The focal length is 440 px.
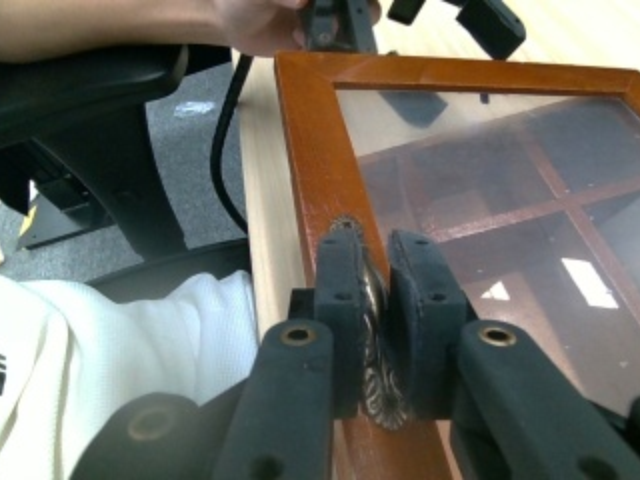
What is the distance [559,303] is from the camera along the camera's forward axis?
155 millimetres

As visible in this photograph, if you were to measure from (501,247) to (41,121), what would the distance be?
0.363 metres

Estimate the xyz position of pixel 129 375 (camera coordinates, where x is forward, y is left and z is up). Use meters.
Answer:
(0.301, 0.130, -0.092)

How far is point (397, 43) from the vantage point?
40.0cm

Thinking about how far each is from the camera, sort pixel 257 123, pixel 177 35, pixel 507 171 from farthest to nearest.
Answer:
pixel 257 123, pixel 177 35, pixel 507 171

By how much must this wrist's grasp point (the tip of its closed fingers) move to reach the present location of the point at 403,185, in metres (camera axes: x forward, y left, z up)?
(0.066, -0.021, 0.029)

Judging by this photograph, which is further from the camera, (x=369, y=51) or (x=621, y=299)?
(x=369, y=51)

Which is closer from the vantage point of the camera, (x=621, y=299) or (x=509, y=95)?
(x=621, y=299)

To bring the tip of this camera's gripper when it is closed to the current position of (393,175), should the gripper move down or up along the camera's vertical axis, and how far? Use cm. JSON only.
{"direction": "up", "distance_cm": 3.3}

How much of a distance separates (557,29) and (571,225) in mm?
271

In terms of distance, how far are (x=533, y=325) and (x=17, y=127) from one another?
1.316ft

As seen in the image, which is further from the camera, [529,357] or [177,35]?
[177,35]

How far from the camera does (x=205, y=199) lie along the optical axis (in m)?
1.390

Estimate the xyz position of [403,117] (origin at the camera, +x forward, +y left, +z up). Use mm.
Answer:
(200, -39, 57)

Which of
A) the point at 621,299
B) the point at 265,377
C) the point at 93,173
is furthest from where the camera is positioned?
the point at 93,173

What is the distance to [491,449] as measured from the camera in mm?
69

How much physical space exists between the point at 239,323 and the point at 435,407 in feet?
0.873

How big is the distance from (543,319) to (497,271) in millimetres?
23

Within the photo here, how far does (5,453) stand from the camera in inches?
9.84

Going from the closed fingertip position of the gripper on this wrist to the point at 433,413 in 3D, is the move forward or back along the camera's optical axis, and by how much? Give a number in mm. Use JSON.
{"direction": "back", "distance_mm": 30}

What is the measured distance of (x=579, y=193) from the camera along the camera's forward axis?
0.613 ft

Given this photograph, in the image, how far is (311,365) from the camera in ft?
0.208

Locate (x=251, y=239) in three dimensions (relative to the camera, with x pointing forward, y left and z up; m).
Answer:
(0.305, 0.048, 0.001)

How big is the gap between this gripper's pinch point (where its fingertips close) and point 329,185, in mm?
56

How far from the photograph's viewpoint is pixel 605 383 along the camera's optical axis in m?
0.128

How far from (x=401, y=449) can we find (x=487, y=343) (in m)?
0.033

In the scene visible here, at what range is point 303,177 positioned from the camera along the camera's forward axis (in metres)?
0.161
